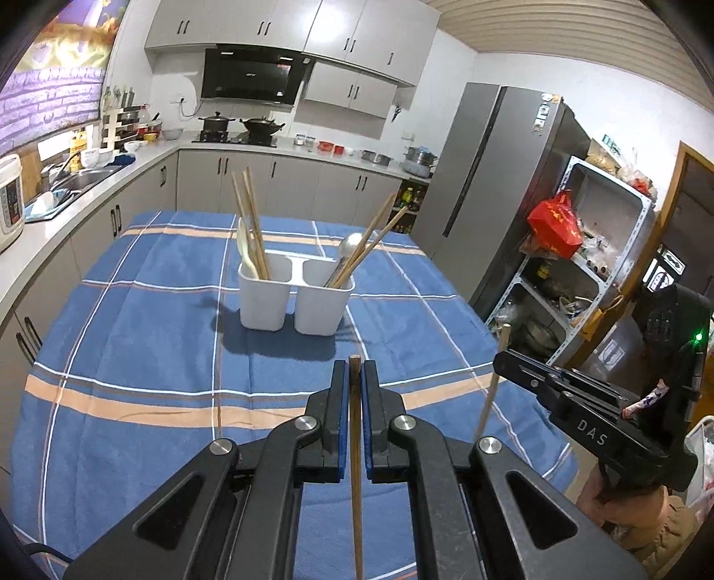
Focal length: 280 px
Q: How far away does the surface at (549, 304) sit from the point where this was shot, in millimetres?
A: 1412
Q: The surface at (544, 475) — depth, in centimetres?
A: 27.7
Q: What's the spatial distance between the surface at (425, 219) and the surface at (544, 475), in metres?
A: 2.084
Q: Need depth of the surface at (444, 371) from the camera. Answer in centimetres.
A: 42.3
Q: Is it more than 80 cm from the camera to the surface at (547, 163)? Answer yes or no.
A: Yes.
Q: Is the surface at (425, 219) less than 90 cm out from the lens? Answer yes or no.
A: No.
